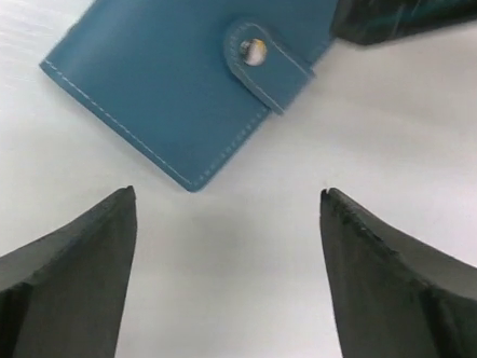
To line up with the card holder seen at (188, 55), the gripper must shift left.
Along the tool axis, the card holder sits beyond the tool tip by 4.1 centimetres.
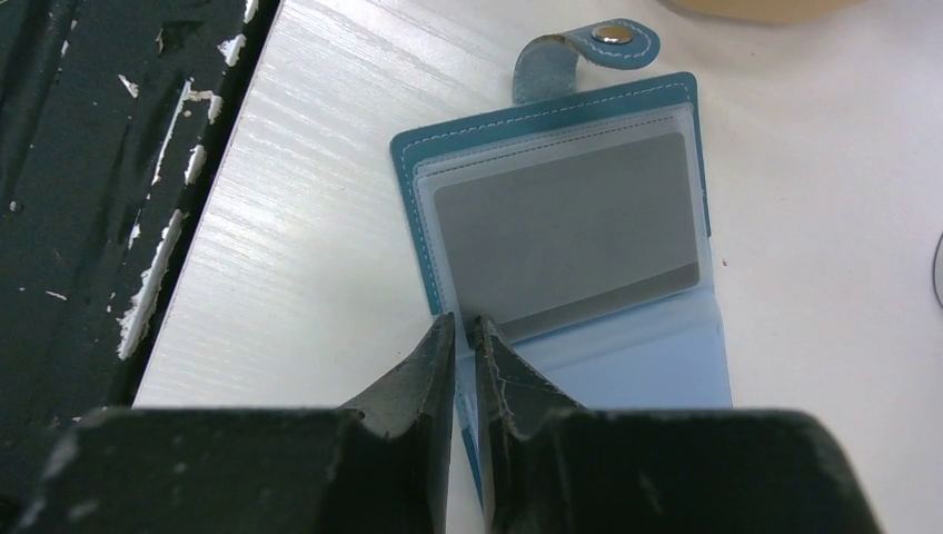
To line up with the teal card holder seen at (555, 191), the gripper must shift right.
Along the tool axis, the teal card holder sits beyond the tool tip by 3.5 centimetres.
